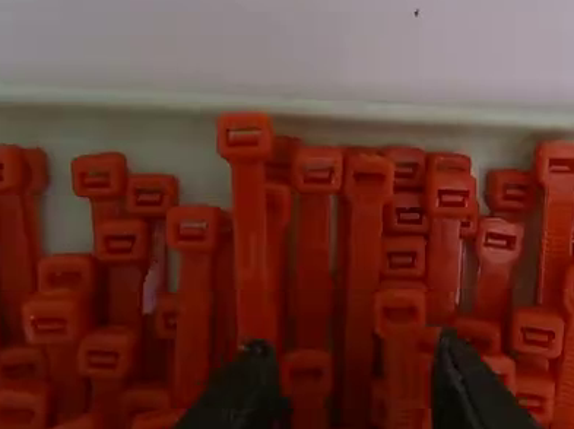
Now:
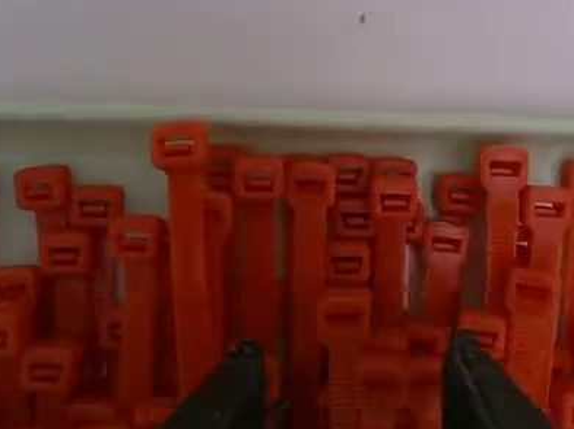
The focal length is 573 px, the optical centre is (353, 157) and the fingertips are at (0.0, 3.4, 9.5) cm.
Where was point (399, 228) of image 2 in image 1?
[453, 223]
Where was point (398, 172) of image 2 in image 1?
[453, 167]
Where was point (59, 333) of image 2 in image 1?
[113, 320]
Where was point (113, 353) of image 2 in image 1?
[168, 342]
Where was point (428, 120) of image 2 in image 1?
[484, 115]
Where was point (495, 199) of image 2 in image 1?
[553, 196]
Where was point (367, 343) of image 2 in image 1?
[423, 338]
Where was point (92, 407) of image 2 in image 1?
[148, 395]
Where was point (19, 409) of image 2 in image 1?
[76, 395]
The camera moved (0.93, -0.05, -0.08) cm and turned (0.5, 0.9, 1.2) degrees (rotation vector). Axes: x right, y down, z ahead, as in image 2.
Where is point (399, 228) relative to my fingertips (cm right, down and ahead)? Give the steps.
Same point in image 1: (453, 223)
Lens distortion: small
Without the rotation = (453, 223) rotated by (-0.5, -0.9, -1.2) degrees = (445, 226)
Parallax in x = 445 - 399 = 46 px
Pixels from centre = 445 - 353 = 92 px
Depth = (focal length · move right - pixels from centre · move ahead) / parallax = (573 · 0.93 - 92 · (-0.08)) / 46 = (532.89 - (-7.36)) / 46 = 540.25 / 46 = 11.7 cm
Right of the camera = (x - centre x) · depth / focal length = (399 - 353) · 11.7 / 573 = 0.9 cm
Down from the camera = (y - centre y) · depth / focal length = (228 - 157) · 11.7 / 573 = 1.4 cm
Offset = (right, down, depth) - fingertips = (0.9, 1.4, 11.7) - (0.0, 3.4, 9.5) = (0.9, -2.0, 2.2) cm
Between the fingers? no
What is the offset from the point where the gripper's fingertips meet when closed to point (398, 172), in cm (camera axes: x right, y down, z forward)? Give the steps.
Same point in image 1: (453, 167)
Lens distortion: small
Without the rotation = (453, 167) rotated by (-0.5, -0.9, -1.2) degrees = (444, 170)
Parallax in x = 444 - 398 = 46 px
Pixels from centre = 444 - 353 = 91 px
Depth = (focal length · move right - pixels from centre · move ahead) / parallax = (573 · 0.93 - 91 · (-0.08)) / 46 = (532.89 - (-7.28)) / 46 = 540.17 / 46 = 11.7 cm
Right of the camera = (x - centre x) · depth / focal length = (398 - 353) · 11.7 / 573 = 0.9 cm
Down from the camera = (y - centre y) · depth / focal length = (172 - 157) · 11.7 / 573 = 0.3 cm
Offset = (right, down, depth) - fingertips = (0.9, 0.3, 11.7) - (0.0, 3.4, 9.5) = (0.9, -3.1, 2.2) cm
Between the fingers? no
